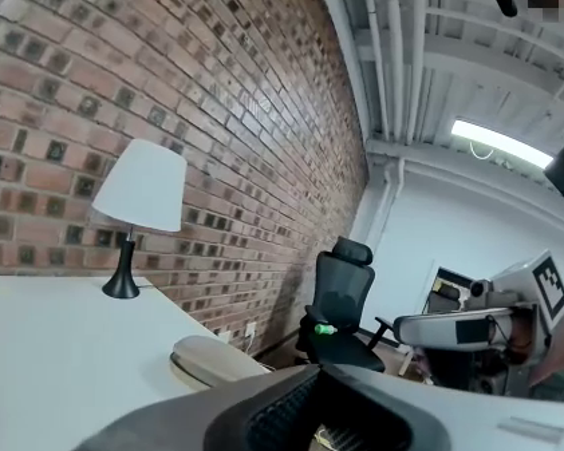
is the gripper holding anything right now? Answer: doesn't look like it
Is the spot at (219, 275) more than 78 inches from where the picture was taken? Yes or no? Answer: no
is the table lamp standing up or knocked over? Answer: it's standing upright on the table.
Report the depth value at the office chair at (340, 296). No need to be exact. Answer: approximately 55 inches
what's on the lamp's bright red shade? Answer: the lampshade is white, not red
